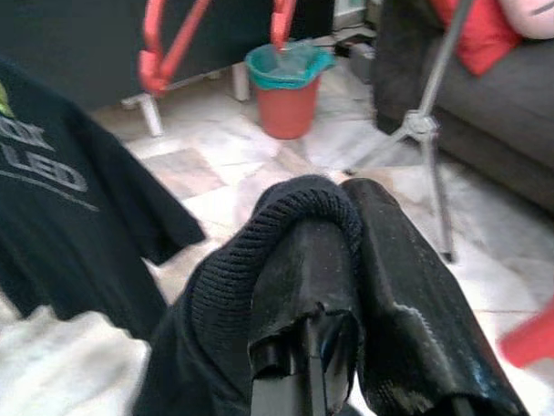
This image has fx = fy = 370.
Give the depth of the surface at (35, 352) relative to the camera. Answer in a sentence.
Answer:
That's 83.2 cm.
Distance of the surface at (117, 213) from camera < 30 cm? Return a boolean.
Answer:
false
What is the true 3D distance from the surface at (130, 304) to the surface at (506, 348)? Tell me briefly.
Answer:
79.0 cm
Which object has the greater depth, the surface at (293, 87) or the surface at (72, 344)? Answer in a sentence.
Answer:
I'd go with the surface at (293, 87).
